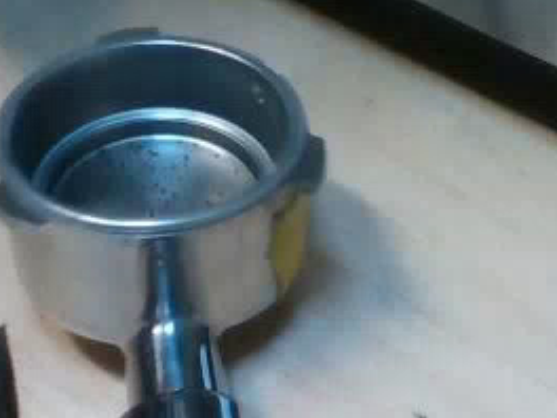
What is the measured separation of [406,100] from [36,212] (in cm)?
10.8

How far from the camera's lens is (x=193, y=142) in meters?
0.273

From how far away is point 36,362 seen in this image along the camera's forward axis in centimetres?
25.6

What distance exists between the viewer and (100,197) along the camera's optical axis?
261 mm

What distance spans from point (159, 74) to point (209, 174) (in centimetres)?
2.5

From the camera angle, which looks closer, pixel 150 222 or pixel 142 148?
pixel 150 222

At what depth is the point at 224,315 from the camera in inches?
9.50

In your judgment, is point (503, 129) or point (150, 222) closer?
point (150, 222)

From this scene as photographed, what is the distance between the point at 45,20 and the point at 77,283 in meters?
0.114

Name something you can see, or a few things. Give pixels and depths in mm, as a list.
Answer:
- metal holder (155, 174): 266 mm

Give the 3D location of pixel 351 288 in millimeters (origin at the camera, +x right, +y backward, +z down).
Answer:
(15, -266, 16)

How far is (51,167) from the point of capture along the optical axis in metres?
0.261

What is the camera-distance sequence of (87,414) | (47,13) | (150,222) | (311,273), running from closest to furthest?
(150,222), (87,414), (311,273), (47,13)

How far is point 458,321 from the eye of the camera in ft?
0.852

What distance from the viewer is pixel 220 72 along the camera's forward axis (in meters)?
0.267

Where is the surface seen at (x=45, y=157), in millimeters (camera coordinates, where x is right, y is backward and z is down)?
(-47, -260, -10)

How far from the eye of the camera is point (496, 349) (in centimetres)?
25.5

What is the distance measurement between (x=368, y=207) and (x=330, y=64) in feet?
0.159
